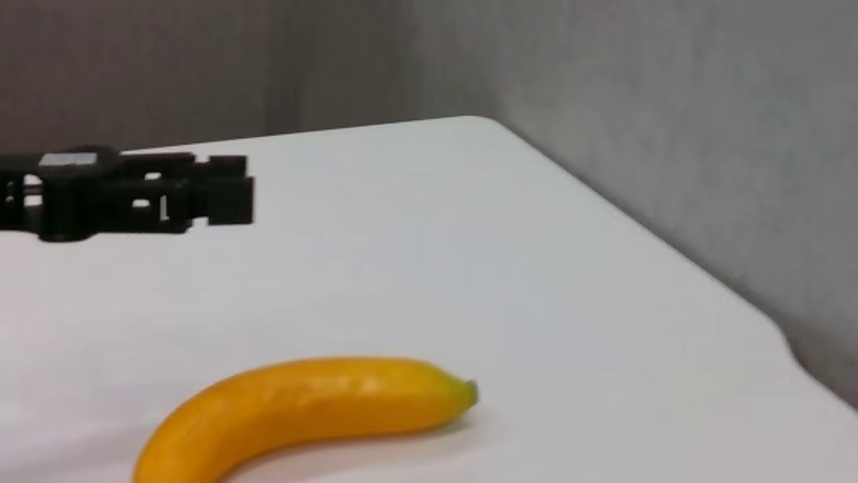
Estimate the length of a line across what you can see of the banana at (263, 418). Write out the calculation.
True size ~ 15.7 cm
Edge pixels: (144, 448), (447, 373)
Size in the image = sqrt((447 - 144)**2 + (448 - 373)**2) = 312 px
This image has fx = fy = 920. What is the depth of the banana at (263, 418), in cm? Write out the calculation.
Distance from the camera = focal length * true size / size in the image = 920 * 15.7 / 312 = 46.3 cm
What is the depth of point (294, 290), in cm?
61.3
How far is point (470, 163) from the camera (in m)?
0.829
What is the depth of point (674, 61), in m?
0.731
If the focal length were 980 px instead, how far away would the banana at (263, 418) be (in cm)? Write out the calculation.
Distance from the camera = focal length * true size / size in the image = 980 * 15.7 / 312 = 49.3 cm
